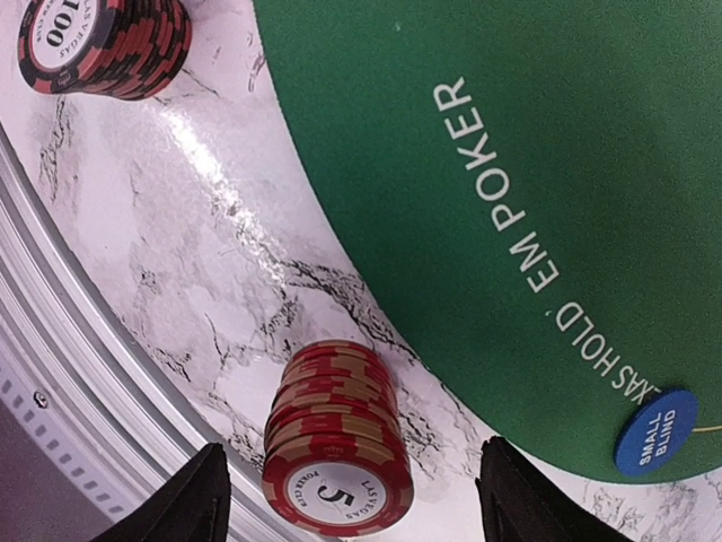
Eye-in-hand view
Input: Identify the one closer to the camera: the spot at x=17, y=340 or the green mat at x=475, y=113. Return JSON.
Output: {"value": "green mat at x=475, y=113"}
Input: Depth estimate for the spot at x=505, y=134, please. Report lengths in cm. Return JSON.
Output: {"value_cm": 10.4}
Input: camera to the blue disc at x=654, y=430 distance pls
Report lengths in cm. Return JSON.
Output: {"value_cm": 12.6}
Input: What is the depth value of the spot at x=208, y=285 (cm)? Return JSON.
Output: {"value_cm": 12.5}
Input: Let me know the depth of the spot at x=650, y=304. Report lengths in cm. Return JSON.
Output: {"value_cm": 11.5}
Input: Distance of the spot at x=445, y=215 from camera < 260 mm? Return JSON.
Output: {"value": true}
